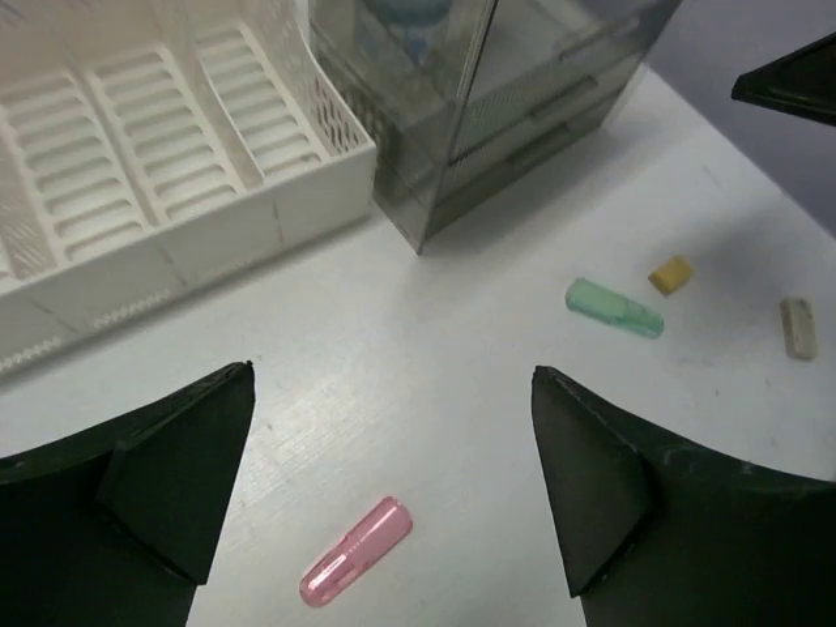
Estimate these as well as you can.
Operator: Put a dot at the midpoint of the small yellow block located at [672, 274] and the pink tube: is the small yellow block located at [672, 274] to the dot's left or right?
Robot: Right.
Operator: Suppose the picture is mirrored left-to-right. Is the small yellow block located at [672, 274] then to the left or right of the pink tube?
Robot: Left.
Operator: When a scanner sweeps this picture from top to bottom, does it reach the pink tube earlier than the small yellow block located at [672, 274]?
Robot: No.
